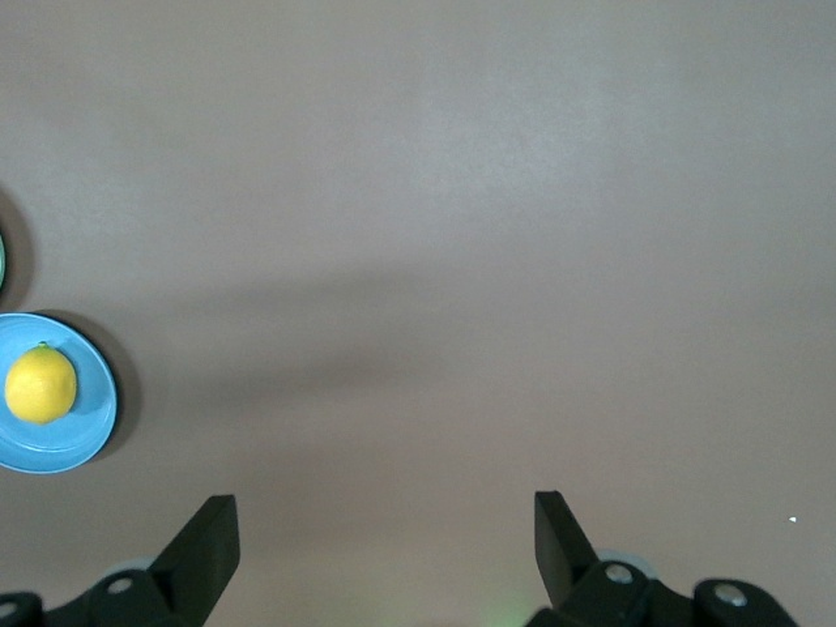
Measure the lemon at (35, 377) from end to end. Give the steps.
Real size ≈ 8.0 cm
Opposite edges: (23, 355), (58, 418)
Apparent size = sqrt((58 - 23)^2 + (418 - 355)^2) = 72 px
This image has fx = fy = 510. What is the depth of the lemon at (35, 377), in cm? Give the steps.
Distance from the camera = focal length * real size / apparent size = 510 * 8.0 / 72 = 56.7 cm
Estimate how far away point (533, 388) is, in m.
0.607
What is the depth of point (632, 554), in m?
0.654
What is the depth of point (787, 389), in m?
0.605
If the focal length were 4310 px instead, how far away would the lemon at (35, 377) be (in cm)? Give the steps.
Distance from the camera = focal length * real size / apparent size = 4310 * 8.0 / 72 = 478.9 cm
